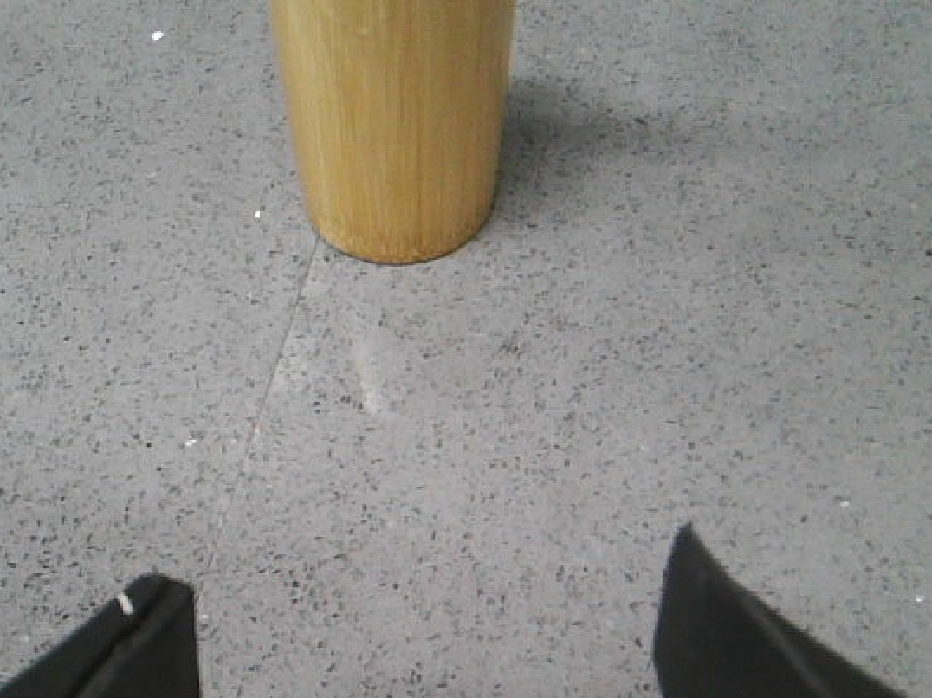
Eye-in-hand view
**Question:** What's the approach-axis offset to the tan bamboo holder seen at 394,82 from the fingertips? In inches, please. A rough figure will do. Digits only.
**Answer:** 7

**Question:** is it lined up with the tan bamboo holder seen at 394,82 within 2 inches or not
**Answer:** Nope.

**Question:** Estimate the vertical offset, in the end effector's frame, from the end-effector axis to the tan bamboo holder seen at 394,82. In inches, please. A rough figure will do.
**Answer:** 3 up

